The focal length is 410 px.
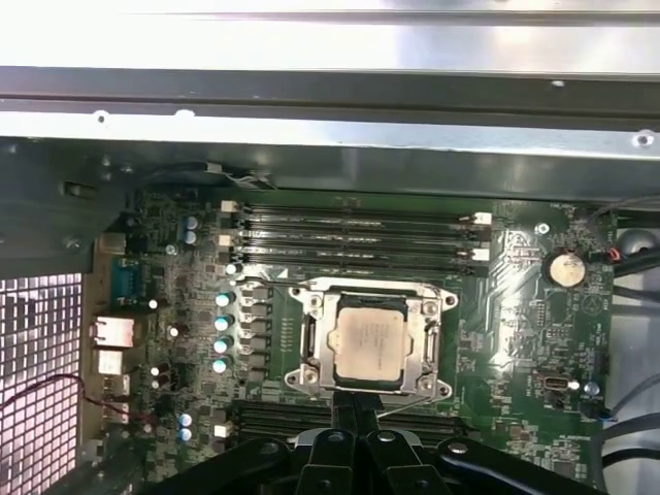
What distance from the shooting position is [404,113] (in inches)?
4.07

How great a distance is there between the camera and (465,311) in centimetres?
25.1

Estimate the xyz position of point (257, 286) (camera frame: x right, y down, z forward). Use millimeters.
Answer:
(-45, 21, 257)

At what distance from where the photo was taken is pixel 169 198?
0.868ft

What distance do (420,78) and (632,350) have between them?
0.26 metres

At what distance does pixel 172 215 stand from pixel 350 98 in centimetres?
19.4

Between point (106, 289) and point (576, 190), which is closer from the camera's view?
point (576, 190)

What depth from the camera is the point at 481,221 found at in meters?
0.23

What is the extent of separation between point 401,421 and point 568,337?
0.11 metres

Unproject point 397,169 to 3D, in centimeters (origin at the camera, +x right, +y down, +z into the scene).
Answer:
(3.2, -3.9, 19.0)

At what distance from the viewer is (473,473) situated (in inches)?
4.07

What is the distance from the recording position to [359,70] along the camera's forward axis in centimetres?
10.4

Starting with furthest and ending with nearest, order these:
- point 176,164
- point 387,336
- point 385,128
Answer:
point 387,336 > point 176,164 > point 385,128

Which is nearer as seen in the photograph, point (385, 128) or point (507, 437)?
point (385, 128)

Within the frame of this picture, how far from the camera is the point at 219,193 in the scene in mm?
262

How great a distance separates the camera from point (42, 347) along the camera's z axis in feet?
0.67

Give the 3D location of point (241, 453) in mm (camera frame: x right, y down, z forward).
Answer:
(-23, 53, 108)

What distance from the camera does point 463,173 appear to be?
7.47 inches

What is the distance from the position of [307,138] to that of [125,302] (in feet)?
0.69

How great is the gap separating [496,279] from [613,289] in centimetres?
7.8

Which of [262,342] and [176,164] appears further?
[262,342]

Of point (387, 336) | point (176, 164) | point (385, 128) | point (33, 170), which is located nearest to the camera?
point (385, 128)

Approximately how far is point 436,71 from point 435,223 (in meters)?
0.15
